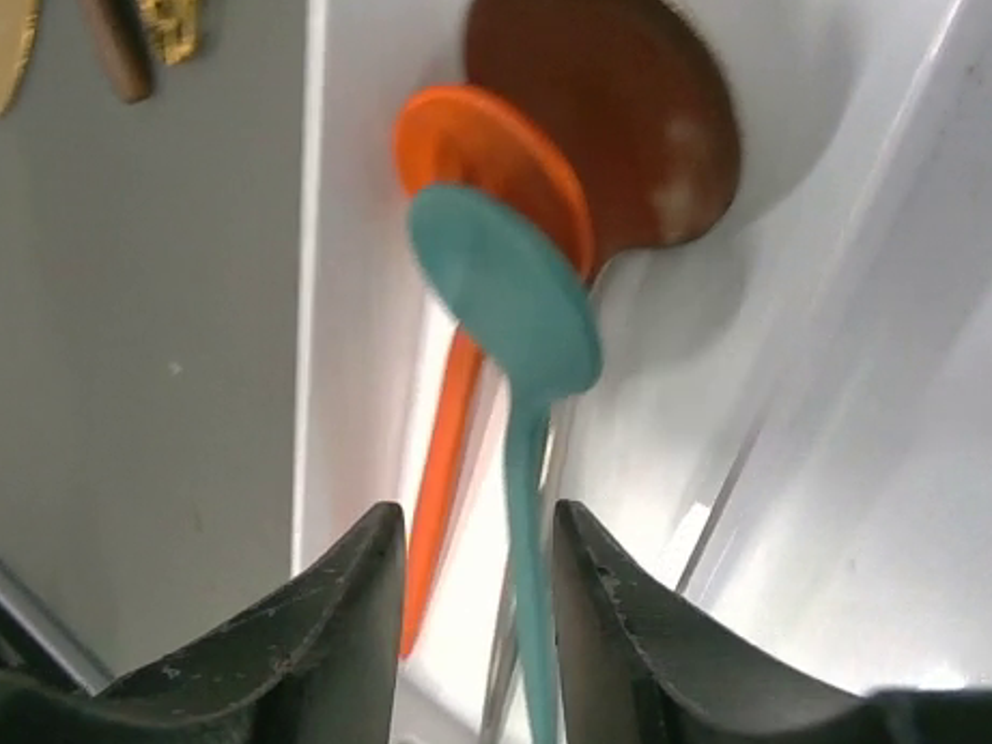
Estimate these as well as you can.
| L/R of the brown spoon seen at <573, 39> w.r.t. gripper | right |
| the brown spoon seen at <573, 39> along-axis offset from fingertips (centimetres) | 2.7 |
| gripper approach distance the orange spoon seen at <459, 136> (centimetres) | 3.2 |
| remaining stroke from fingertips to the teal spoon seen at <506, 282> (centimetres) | 2.1 |
